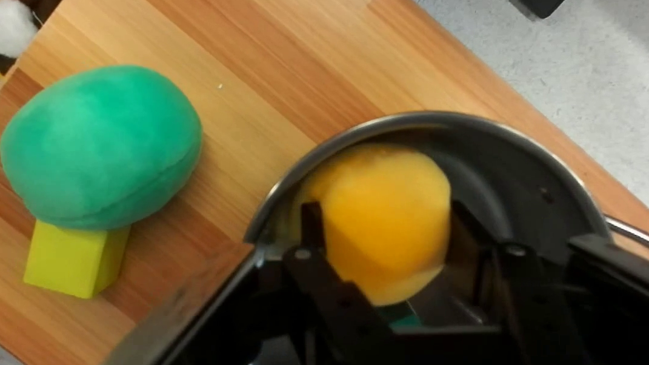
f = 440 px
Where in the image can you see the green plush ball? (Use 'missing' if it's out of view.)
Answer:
105,149
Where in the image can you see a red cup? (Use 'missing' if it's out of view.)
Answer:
missing
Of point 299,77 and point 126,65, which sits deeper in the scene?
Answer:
point 299,77
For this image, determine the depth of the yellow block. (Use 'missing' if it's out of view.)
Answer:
179 mm
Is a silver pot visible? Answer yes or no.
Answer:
yes
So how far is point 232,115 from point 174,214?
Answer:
54 mm
